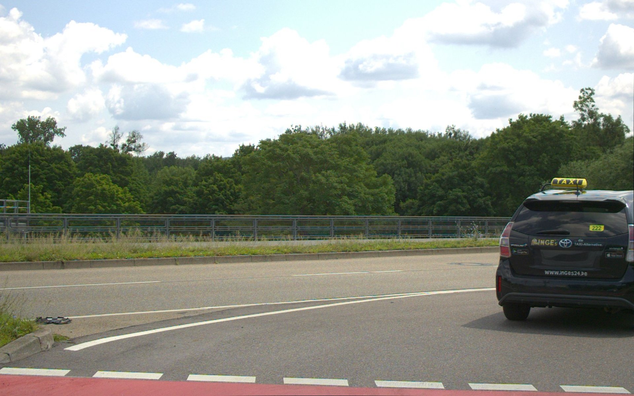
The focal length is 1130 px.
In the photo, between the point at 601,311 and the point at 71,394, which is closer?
the point at 71,394

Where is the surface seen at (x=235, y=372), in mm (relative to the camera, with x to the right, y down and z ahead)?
(-643, 1443, 9205)

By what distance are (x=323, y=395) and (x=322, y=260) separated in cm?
1668

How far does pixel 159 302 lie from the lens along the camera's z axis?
14.4 m

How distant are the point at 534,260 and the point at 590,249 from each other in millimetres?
715

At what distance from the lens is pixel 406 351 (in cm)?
1057

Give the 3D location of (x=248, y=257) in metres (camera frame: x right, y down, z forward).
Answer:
(-1.38, 1.32, 23.51)

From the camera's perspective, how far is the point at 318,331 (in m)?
11.8

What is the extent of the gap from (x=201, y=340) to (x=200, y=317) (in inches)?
82.1

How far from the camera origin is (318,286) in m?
17.5

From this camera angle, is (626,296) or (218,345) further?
(626,296)

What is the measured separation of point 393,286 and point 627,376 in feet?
27.3

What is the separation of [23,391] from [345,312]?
6.18 m

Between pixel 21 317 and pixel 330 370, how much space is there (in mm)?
2626

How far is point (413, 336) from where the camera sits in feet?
38.9

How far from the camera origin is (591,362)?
33.7 ft

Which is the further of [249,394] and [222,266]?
[222,266]

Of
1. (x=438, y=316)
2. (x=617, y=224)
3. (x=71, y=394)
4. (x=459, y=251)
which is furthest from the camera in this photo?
(x=459, y=251)

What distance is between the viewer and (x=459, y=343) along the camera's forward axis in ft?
37.0

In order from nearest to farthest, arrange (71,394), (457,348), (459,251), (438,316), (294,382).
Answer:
(71,394) → (294,382) → (457,348) → (438,316) → (459,251)

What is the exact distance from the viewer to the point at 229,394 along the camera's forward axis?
8.26 metres

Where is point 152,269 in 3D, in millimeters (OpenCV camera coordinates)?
(-2980, 1380, 20725)

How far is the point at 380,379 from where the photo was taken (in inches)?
356
